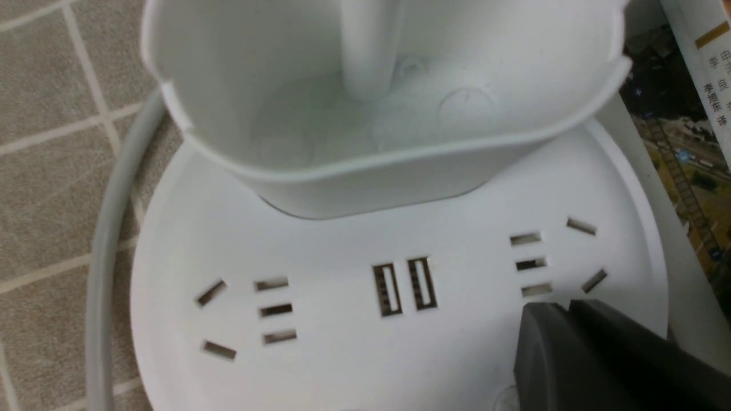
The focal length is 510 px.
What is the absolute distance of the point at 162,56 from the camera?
73 millimetres

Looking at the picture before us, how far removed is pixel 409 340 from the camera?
0.402ft

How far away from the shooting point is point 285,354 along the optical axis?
0.397ft

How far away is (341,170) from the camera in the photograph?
0.235ft

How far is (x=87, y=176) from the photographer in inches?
5.98

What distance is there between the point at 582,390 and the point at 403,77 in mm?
83

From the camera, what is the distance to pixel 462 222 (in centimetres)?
12.6

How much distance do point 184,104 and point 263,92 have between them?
5.1 centimetres

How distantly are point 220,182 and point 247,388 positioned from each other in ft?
0.161

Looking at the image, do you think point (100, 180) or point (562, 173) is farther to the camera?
point (100, 180)

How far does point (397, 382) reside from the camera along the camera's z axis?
12.1 centimetres

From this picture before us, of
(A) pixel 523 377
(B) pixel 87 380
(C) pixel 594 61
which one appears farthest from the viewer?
(B) pixel 87 380

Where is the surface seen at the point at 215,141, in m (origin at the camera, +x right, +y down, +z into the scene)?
(-0.024, -0.011, 0.080)

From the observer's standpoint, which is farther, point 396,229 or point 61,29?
point 61,29

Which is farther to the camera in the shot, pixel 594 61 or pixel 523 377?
pixel 523 377

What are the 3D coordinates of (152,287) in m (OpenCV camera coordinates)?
(-0.051, 0.018, 0.123)

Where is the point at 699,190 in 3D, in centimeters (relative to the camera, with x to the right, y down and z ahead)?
(9.8, -0.6, 15.3)

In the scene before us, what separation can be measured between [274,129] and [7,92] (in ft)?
0.294

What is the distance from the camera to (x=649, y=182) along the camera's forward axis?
0.152 m

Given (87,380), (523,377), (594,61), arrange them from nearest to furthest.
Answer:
(594,61) < (523,377) < (87,380)

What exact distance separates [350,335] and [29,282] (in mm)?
97

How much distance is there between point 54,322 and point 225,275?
0.206 feet

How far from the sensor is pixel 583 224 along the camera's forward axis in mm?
127
